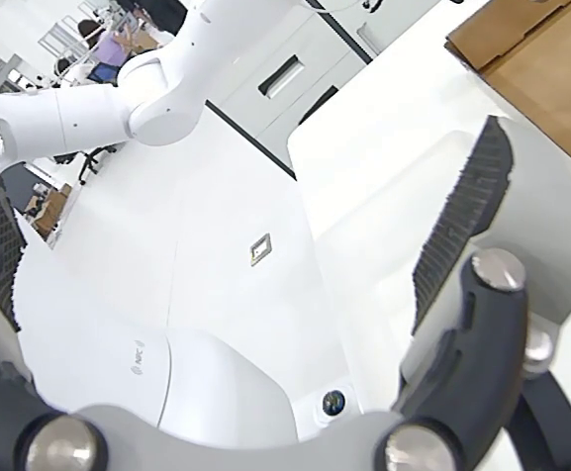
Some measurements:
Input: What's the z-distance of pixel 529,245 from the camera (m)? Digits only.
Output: 0.08
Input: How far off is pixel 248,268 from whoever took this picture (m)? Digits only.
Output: 2.15
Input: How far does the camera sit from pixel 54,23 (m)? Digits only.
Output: 5.17
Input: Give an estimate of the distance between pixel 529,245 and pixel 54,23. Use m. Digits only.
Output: 6.36
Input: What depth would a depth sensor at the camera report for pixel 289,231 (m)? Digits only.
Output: 2.05
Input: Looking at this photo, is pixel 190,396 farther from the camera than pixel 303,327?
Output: no
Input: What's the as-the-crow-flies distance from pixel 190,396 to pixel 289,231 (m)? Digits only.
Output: 1.56
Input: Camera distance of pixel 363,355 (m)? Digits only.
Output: 0.54
